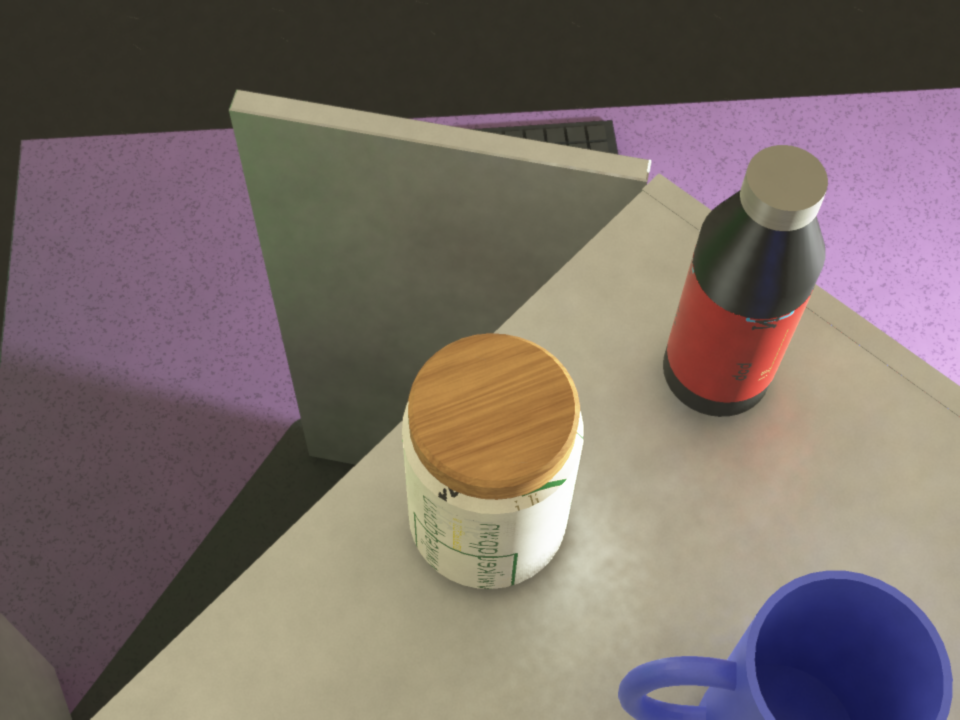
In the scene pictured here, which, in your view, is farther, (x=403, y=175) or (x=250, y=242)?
(x=250, y=242)

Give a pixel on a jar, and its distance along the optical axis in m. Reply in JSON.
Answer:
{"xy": [491, 459], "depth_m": 0.477}

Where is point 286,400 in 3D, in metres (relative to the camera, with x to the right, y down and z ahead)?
(-0.160, 0.034, 1.102)

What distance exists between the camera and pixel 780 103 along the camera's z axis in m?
1.260

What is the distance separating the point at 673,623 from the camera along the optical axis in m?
0.564

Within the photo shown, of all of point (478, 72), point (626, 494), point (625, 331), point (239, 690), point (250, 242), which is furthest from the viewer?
point (478, 72)

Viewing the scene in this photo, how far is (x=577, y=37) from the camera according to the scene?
221.0 cm

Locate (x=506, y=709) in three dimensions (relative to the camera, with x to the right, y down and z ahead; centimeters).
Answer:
(1.1, 14.3, 54.5)

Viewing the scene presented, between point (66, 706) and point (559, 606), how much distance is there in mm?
547

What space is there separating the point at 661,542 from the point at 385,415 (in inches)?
16.81

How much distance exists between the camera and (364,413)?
38.72 inches

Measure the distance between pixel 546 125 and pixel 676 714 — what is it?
31.24 inches

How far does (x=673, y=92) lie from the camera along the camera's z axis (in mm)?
2158

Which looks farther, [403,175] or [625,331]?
[403,175]

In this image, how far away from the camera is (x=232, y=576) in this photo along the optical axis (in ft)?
3.375

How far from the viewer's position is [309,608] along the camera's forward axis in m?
0.564

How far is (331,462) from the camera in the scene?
1076 mm

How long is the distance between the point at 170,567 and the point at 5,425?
0.626 ft
